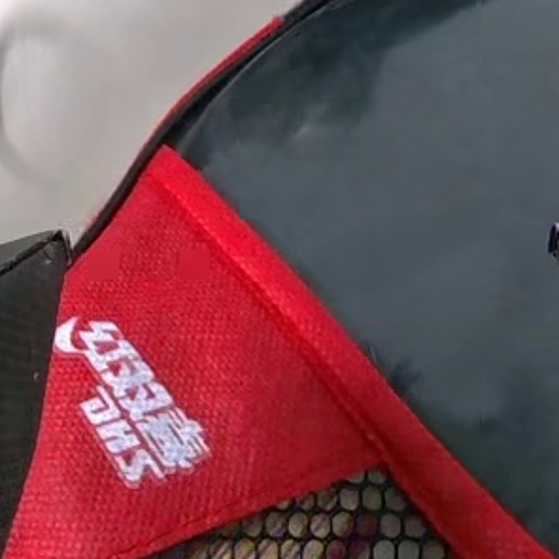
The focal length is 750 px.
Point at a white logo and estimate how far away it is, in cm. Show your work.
Location: (146, 433)
Edges: (85, 329), (172, 471)
Size in the image = √((172 − 85)² + (471 − 329)²) = 167 px
Actual size ≈ 3.2 cm
Depth = focal length × actual size / size in the image = 750 × 3.2 / 167 = 14.4 cm
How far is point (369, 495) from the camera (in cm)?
12.8
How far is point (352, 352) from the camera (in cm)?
14.2
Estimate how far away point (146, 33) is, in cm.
23.9
